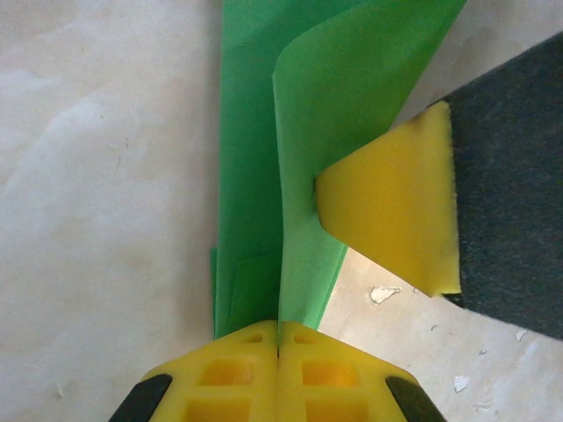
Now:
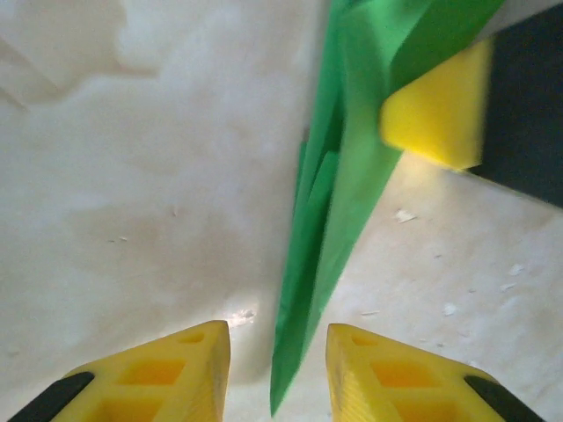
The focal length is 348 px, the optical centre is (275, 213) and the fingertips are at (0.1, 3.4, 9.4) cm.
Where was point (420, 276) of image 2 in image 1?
[419, 356]
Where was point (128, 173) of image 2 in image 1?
out of view
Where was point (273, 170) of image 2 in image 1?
[190, 295]
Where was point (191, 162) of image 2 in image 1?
[69, 319]
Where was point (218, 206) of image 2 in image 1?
[124, 363]
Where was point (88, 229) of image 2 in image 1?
out of view
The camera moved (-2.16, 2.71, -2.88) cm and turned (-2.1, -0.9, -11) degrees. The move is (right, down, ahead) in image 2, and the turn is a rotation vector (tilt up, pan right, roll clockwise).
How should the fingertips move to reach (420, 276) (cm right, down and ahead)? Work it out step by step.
Match in image 1: (419, 356)
Lens distortion: small
Without the rotation = (419, 356) rotated by (2.1, 0.9, 11) degrees = (395, 367)
Parallax in y = 367 - 276 = 91 px
Pixels from centre = 367 - 213 = 154 px
Depth = (focal length * move down - pixels from centre * move ahead) / parallax = (348 * 2.71 - 154 * (-2.88)) / 91 = (943.08 - (-443.52)) / 91 = 1386.6 / 91 = 15.2 cm
Right of the camera = (x - centre x) * depth / focal length = (420 - 275) * 15.2 / 348 = 6.3 cm
Down from the camera = (y - centre y) * depth / focal length = (276 - 213) * 15.2 / 348 = 2.8 cm
Offset = (right, down, depth) - fingertips = (6.3, 2.8, 15.2) - (0.1, 3.4, 9.4) = (6.2, -0.6, 5.8) cm
Between the fingers? no
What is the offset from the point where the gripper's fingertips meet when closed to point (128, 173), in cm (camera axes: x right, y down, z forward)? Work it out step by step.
Match in image 1: out of view, so can't triangulate
Estimated depth ~ 9.9 cm
Right of the camera = (x - centre x) * depth / focal length = (128 - 275) * 9.9 / 348 = -4.2 cm
Down from the camera = (y - centre y) * depth / focal length = (173 - 213) * 9.9 / 348 = -1.1 cm
Offset = (right, down, depth) - fingertips = (-4.2, -1.1, 9.9) - (0.1, 3.4, 9.4) = (-4.3, -4.5, 0.5) cm
Between the fingers? no
